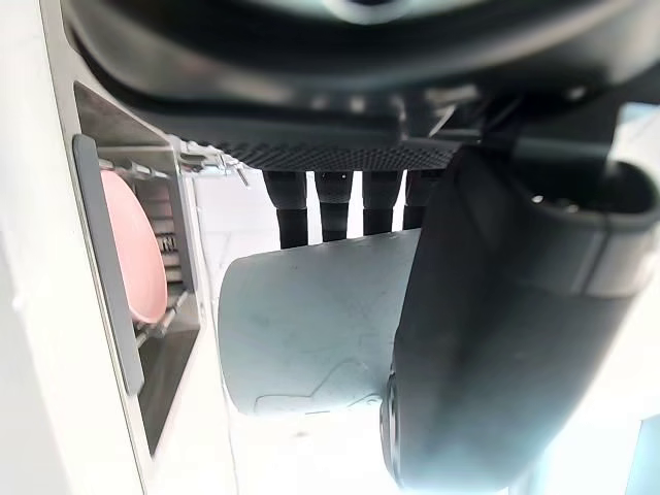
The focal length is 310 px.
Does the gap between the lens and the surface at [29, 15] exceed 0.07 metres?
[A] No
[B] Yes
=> [B]
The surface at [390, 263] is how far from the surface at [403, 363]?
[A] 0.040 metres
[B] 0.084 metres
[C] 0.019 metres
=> [A]
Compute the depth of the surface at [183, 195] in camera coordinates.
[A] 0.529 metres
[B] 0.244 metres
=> [A]
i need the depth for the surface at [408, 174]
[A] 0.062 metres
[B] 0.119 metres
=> [B]
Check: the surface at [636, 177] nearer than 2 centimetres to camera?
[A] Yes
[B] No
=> [B]
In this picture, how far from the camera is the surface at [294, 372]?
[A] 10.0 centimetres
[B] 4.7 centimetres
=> [A]
